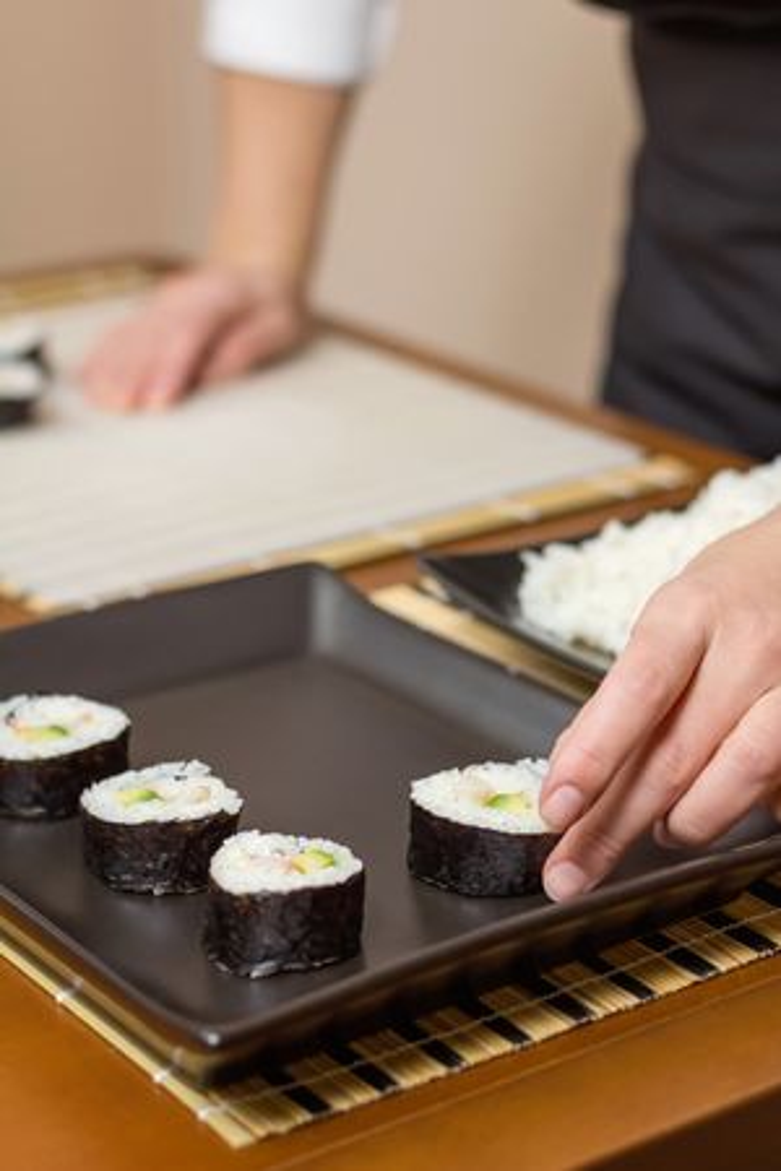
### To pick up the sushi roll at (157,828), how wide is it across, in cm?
4.9 cm

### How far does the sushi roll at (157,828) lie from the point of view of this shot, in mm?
1102 mm

